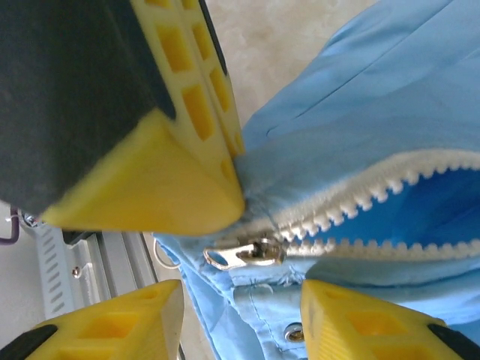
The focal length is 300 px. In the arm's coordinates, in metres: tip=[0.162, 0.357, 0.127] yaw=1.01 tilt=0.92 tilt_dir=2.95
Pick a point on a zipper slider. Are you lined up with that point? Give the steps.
Zipper slider: at (264, 251)
Where the gripper would land if it went straight down: (249, 295)
Error right in the image: about 0.012 m
Error up in the image: about 0.011 m
Image right, in the arm's axes = (cos(yaw), sin(yaw)) = (cos(1.01), sin(1.01)) = (0.532, 0.847)
Image up, in the arm's axes = (-sin(yaw), cos(yaw)) = (-0.847, 0.532)
Move = error right * image right + error up * image up = 0.012 * (0.532, 0.847) + 0.011 * (-0.847, 0.532) = (-0.003, 0.016) m
New position = tip + move = (0.162, 0.357) + (-0.003, 0.016) = (0.159, 0.373) m
Distance to move = sqrt((-0.003)^2 + 0.016^2) = 0.016 m
Lined up (within 0.02 m)? 0.016 < 0.02, so yes
